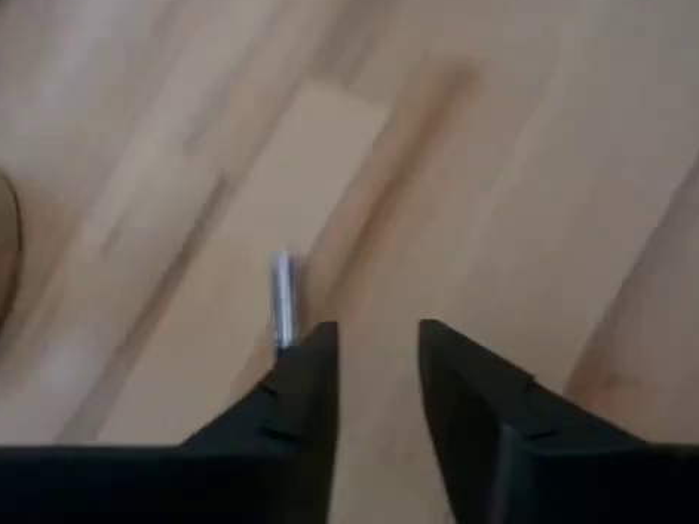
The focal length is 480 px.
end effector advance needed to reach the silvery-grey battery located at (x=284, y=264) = 7.6 centimetres
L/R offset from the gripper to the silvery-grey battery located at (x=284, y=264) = 2.7 centimetres left
